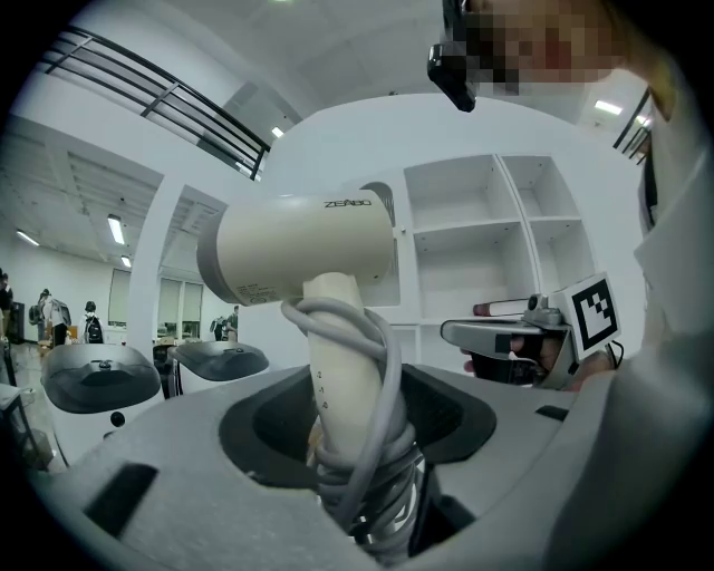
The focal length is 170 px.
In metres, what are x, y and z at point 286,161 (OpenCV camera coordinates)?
(-0.788, -1.355, 1.540)

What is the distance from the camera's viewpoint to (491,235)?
1.818 feet

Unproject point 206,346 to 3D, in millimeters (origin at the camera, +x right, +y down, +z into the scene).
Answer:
(-946, 397, 813)

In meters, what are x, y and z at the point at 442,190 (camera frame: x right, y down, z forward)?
(0.434, -0.478, 0.745)

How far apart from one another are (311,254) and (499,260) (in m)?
0.867

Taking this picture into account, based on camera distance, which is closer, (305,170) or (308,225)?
(308,225)

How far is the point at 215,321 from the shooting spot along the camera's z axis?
4.355 metres

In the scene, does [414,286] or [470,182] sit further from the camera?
[470,182]

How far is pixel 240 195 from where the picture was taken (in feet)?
4.945

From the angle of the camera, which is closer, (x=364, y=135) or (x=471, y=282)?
(x=471, y=282)

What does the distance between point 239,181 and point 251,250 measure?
2.181m

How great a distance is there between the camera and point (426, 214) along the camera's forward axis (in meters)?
0.817

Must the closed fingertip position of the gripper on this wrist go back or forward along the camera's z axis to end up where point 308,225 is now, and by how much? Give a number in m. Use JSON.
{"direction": "back", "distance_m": 0.022}

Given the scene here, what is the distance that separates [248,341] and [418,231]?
5.181 feet

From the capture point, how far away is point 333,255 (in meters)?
0.092

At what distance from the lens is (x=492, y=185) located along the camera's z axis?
1.894 feet

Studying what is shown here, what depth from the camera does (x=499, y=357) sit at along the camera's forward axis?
124 millimetres

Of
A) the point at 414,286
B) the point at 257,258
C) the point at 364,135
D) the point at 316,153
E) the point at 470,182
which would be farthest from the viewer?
the point at 316,153

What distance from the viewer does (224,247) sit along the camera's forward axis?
0.079 m

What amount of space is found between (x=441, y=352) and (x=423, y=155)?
1.117 meters

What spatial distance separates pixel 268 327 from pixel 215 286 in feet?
4.275

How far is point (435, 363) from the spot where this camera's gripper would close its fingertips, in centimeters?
76.6

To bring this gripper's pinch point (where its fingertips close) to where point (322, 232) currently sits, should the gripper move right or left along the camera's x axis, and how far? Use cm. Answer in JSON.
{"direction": "left", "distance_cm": 2.7}

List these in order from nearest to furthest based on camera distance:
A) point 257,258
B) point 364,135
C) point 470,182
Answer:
point 257,258
point 470,182
point 364,135

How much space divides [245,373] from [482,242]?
1.344 meters

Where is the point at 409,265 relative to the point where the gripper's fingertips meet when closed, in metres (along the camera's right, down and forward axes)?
(0.171, -0.113, 0.450)

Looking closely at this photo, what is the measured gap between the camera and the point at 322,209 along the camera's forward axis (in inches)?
3.65
